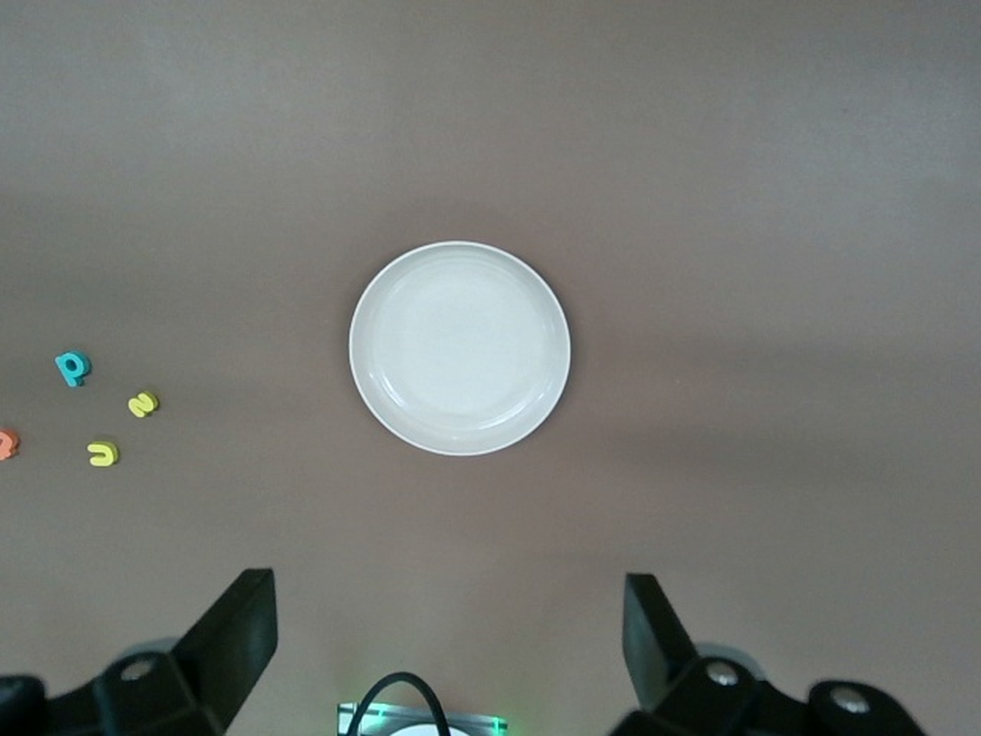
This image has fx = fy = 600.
required vertical gripper shift to the beige plate located at (459, 350), wrist frame (m; count down as positive) ... -0.03
the beige plate located at (459, 350) depth along approach from fingertips (m) ... 0.39
